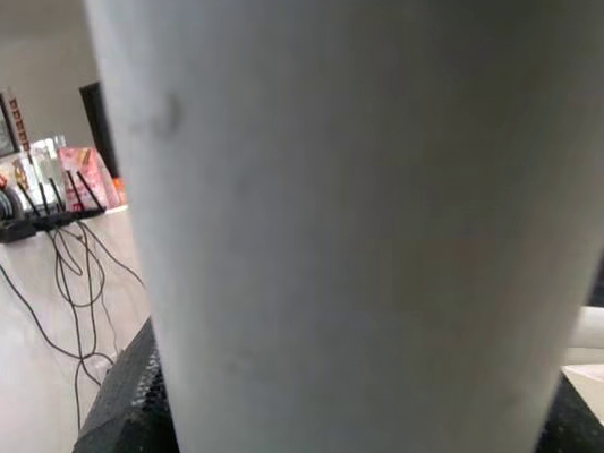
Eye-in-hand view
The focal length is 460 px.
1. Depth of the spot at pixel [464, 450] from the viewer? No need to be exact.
Approximately 6cm
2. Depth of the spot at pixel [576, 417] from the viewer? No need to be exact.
Approximately 7cm
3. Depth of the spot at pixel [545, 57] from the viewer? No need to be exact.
Approximately 4cm
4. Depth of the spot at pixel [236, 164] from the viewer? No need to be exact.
Approximately 5cm
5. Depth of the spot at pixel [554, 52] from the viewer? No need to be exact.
Approximately 4cm
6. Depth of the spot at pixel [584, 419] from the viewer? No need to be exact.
Approximately 7cm
